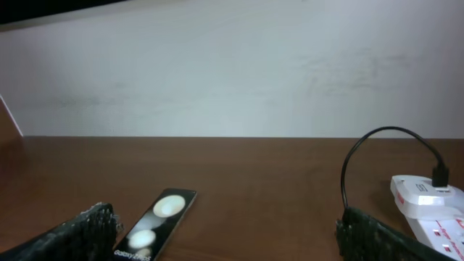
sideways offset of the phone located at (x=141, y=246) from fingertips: left 0.131 m
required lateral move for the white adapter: right
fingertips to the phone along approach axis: 0.167 m
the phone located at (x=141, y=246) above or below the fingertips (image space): below
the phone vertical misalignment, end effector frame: down 0.224 m
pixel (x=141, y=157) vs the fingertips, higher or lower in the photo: higher
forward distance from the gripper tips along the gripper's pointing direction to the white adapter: 0.158 m
